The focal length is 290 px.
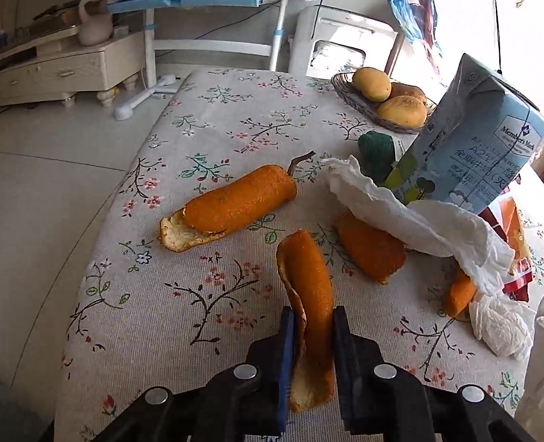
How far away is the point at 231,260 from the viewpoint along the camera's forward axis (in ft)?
0.516

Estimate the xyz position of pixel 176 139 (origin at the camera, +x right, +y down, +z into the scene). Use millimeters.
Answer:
(-80, -67, 225)

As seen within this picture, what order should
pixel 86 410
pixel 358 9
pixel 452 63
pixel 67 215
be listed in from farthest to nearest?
pixel 358 9 > pixel 452 63 > pixel 67 215 > pixel 86 410

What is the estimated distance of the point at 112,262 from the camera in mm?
145

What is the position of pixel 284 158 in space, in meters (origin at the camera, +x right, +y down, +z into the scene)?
(0.009, -0.050, 0.225)

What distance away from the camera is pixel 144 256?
0.495 feet

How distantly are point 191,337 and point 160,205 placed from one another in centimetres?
8.9

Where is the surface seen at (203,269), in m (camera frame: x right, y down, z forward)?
(-0.037, 0.025, 0.151)

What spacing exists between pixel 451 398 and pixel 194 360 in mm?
105

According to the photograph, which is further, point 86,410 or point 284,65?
point 284,65

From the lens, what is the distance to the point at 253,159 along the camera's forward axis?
0.219 meters

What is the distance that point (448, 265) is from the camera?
170mm

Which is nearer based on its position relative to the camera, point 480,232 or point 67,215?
point 480,232

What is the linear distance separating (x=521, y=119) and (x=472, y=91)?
26 mm

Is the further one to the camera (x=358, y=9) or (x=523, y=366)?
(x=358, y=9)

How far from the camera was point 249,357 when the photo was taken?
0.087 m

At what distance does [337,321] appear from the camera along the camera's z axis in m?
0.103

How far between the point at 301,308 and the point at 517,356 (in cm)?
14.9

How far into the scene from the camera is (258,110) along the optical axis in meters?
0.274

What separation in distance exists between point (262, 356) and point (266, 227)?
9.8 cm

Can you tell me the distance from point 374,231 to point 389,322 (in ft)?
0.168

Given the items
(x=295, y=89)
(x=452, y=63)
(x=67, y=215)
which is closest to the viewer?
(x=295, y=89)

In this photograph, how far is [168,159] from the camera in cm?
20.7
